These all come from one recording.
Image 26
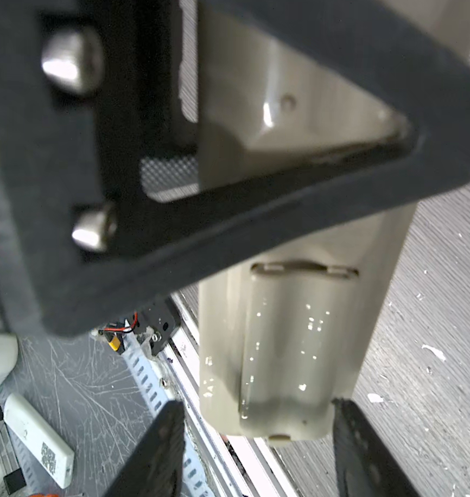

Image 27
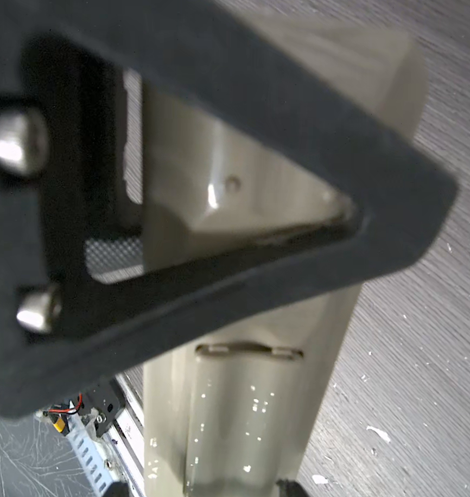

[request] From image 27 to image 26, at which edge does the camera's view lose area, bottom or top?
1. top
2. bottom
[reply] 1
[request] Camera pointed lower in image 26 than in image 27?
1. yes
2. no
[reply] 1
